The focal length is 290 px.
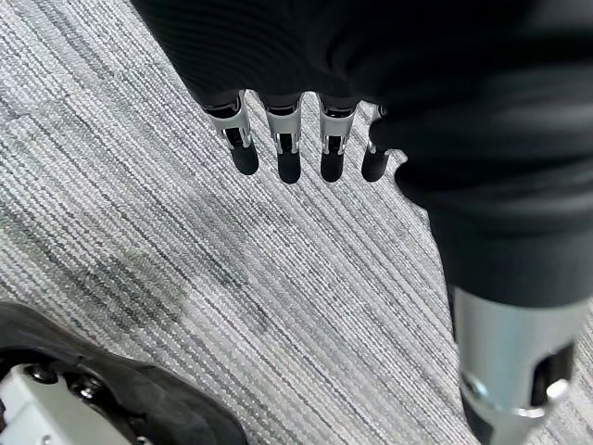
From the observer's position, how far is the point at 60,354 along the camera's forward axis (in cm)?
16.5

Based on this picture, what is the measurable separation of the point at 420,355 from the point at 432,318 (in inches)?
1.99

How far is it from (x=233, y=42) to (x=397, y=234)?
0.338 m

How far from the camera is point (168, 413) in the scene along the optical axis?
0.182 meters

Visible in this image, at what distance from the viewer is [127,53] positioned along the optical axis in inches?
10.73

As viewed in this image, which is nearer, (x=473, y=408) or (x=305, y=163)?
(x=473, y=408)

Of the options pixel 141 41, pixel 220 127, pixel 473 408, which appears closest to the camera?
pixel 473 408

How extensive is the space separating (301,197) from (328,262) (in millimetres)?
78

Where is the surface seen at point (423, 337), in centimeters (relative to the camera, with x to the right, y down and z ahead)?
(14.6, 11.9, 35.1)

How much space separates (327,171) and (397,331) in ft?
0.755

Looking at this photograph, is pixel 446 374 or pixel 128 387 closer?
pixel 128 387

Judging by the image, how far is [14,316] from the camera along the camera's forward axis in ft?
0.564

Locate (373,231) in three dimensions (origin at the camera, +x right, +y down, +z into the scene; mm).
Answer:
(88, -10, 358)

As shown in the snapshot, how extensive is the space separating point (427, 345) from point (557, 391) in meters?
0.318

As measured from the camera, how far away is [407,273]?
0.365 meters

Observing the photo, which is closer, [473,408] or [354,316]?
[473,408]

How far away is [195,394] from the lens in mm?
213

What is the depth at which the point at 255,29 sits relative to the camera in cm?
6.6

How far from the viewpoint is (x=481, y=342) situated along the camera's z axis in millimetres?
63

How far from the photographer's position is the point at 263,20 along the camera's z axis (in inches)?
2.49

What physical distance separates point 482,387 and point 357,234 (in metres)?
0.282

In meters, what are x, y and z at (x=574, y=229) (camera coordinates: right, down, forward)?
(0.046, -0.002, 0.049)

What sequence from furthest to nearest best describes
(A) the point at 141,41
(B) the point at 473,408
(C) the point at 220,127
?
(A) the point at 141,41 → (C) the point at 220,127 → (B) the point at 473,408
